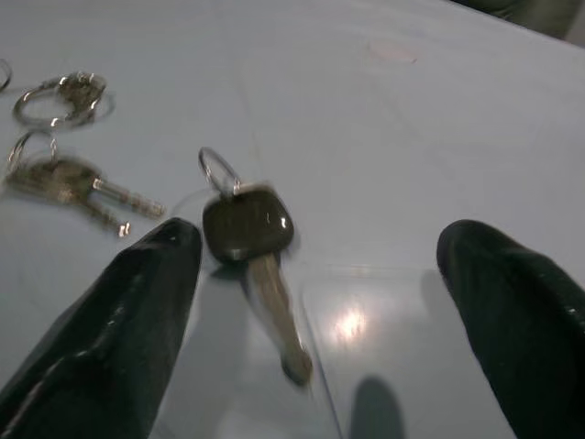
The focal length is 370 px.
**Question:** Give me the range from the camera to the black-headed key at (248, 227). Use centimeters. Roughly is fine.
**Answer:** 13 cm

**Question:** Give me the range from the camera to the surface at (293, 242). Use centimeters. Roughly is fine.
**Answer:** 14 cm

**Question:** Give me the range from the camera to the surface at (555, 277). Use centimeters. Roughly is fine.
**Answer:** 7 cm

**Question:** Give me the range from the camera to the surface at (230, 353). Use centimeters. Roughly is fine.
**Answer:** 11 cm

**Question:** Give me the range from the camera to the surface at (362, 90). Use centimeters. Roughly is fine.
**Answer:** 25 cm

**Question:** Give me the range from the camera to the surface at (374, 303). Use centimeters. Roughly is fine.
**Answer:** 13 cm

